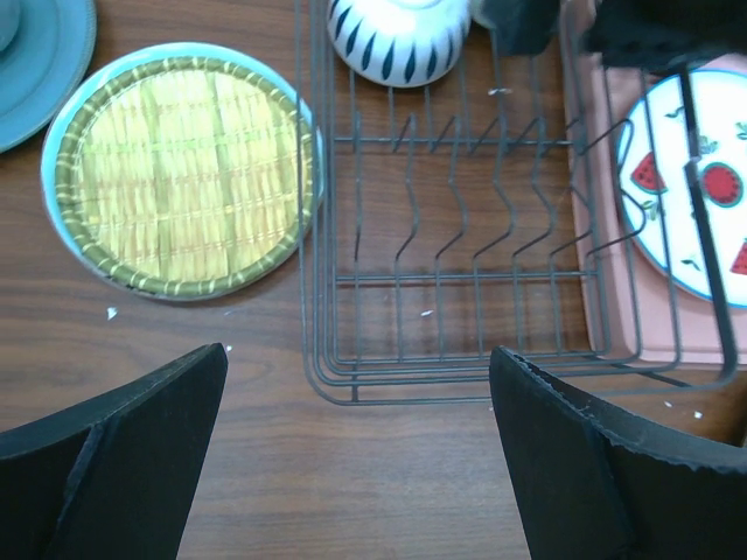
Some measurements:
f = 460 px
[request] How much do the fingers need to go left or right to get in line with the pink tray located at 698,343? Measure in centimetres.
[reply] 26.3 centimetres right
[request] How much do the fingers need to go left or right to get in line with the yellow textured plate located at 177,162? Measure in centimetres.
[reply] 14.0 centimetres left
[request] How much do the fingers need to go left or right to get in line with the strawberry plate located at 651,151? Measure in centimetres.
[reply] 23.4 centimetres right
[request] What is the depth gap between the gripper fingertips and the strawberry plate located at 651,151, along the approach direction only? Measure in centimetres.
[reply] around 24.8 centimetres
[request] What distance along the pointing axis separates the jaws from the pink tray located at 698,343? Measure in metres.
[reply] around 0.122 metres
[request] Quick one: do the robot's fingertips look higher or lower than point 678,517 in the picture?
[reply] higher
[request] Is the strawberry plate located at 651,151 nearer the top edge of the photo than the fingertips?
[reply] yes
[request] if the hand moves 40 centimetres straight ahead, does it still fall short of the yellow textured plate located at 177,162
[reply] no
